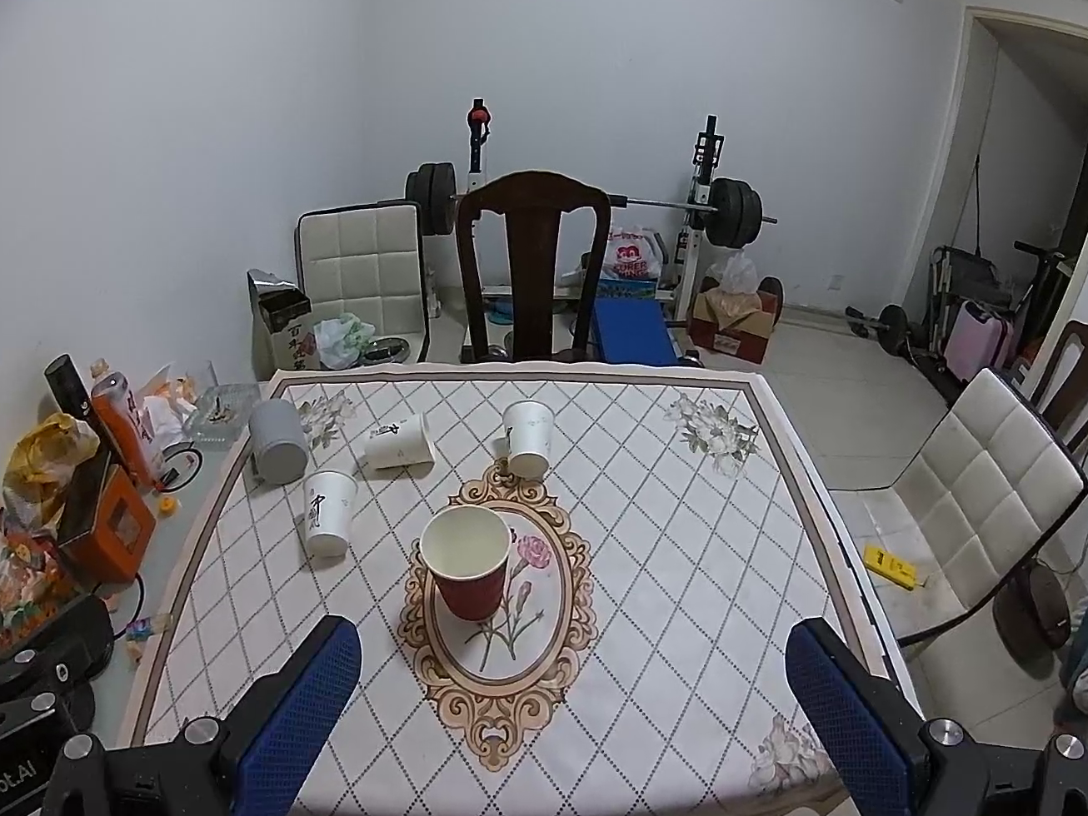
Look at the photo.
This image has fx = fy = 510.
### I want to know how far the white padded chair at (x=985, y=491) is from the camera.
85 centimeters.

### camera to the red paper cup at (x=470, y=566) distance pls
46 centimeters.

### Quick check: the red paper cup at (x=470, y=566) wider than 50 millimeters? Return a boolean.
True

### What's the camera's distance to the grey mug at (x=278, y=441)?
60 centimeters.

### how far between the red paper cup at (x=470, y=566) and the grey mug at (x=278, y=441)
35 centimeters.

